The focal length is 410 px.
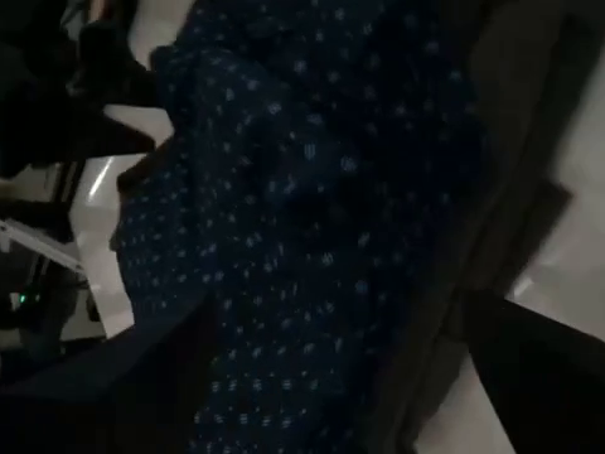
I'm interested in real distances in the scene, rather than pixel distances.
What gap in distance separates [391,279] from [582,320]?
3.18 inches

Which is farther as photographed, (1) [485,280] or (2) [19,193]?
(2) [19,193]

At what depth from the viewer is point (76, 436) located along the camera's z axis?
0.051m

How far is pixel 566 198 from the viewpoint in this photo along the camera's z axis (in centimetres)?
17.7

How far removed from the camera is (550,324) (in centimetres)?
8.0

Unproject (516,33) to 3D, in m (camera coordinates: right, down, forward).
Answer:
(0.100, -0.090, 0.190)

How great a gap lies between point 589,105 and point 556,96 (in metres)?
0.014

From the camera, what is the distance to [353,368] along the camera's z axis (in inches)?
7.06

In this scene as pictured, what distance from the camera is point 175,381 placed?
8.0cm

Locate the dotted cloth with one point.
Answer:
(310, 189)

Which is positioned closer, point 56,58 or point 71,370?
point 71,370

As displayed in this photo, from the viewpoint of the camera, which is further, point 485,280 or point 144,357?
point 485,280

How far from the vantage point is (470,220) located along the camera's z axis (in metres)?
0.190

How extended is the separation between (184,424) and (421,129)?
0.131 m

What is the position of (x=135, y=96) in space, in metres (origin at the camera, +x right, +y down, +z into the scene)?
(-0.147, -0.115, 0.357)

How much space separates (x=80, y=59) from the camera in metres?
0.334

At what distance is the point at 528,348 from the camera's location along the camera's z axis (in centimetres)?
7.9

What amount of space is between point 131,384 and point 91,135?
269mm
